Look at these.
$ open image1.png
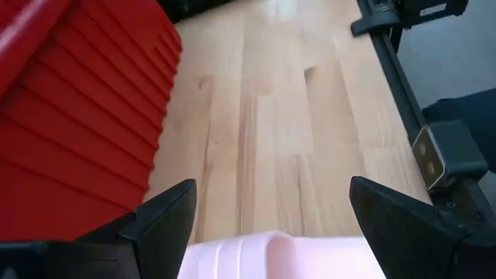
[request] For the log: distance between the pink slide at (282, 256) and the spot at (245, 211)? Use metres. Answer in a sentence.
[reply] I'd say 0.072 m.
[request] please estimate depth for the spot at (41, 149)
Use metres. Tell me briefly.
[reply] About 0.217 m from the camera.
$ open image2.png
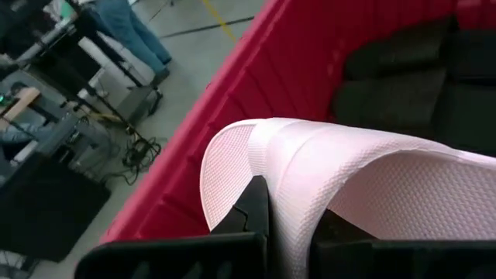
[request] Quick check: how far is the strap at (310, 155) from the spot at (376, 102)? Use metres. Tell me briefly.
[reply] Roughly 0.264 m.
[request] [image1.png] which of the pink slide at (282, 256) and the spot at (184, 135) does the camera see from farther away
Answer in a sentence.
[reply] The spot at (184, 135) is the more distant one.
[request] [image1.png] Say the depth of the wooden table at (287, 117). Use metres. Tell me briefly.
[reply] Roughly 0.311 m.
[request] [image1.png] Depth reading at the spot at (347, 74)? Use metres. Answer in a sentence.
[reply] It's about 0.313 m away.
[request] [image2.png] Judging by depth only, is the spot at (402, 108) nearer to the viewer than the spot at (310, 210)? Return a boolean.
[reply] false
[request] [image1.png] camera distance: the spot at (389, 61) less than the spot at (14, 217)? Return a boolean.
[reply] false
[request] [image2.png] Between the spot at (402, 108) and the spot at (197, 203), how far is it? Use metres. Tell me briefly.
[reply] ~0.239 m
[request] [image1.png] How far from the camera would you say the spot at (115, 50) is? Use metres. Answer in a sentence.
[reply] It's roughly 0.314 m from the lens.
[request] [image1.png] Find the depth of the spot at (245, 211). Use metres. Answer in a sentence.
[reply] That's 0.267 m.
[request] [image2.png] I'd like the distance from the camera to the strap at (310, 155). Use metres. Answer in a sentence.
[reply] That's 0.084 m.
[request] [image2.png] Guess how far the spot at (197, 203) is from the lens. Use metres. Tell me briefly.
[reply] About 0.200 m.
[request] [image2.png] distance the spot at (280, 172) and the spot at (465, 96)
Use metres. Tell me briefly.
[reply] Looks like 0.302 m.
